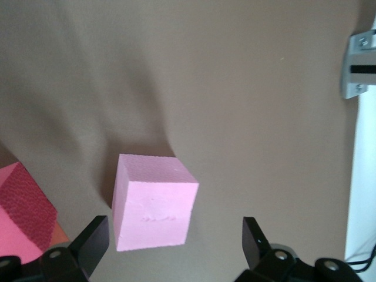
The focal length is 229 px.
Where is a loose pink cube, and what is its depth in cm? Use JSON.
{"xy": [153, 201], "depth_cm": 18.0}
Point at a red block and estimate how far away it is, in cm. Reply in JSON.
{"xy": [26, 202], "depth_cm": 16.8}
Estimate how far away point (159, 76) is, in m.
0.211
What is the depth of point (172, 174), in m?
0.199
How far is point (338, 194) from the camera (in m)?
0.383
